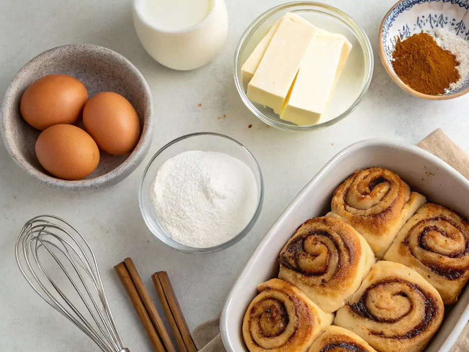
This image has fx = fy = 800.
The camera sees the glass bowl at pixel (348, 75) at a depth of 73.4 centimeters.
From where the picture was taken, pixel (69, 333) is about 72.0 centimeters away.
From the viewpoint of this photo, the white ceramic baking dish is 66.0 centimeters away.
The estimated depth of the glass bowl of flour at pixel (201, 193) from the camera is 68.8 centimeters.
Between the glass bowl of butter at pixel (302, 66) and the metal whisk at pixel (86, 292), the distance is 28.0 centimeters.
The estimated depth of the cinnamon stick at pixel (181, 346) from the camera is 70.5 centimeters.
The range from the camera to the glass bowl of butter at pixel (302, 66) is 70.1 centimeters.
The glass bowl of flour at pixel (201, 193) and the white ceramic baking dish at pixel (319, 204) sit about 10.2 centimeters from each other.
